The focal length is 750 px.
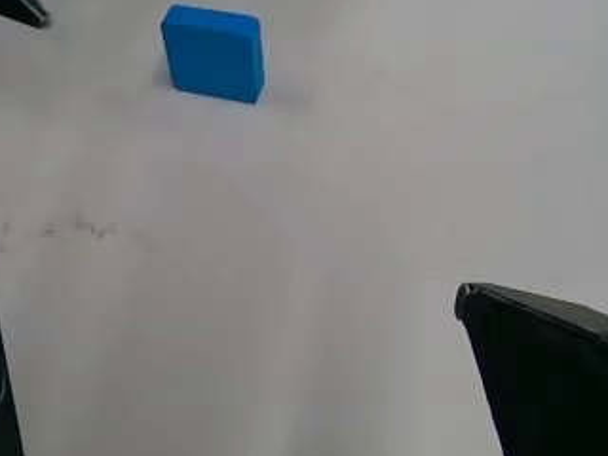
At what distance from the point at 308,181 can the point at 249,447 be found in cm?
8.9

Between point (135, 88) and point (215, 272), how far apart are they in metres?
0.086

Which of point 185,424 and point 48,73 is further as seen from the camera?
point 48,73

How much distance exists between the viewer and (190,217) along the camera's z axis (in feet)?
0.802

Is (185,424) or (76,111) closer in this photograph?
(185,424)

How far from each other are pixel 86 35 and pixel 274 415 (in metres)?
0.172

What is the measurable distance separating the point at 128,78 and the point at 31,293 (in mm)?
92

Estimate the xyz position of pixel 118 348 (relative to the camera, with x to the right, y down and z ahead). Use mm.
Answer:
(-56, 36, 220)

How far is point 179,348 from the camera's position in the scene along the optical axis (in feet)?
0.718

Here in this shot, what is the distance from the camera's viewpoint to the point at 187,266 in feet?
0.770

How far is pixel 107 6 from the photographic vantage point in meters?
0.298

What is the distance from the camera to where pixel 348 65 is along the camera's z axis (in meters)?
0.274

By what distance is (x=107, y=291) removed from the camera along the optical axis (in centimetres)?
23.1

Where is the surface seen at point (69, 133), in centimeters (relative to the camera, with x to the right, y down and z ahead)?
(-8.6, -3.5, 26.6)

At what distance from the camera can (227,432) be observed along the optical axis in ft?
0.668

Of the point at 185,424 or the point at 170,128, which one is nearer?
the point at 185,424

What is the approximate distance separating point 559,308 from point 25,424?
0.167m

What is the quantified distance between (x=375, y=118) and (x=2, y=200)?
0.432 feet

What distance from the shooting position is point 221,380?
21.2 centimetres

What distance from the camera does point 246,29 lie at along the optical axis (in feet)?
0.819

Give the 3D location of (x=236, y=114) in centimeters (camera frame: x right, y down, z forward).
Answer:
(-2.4, -4.0, 26.6)
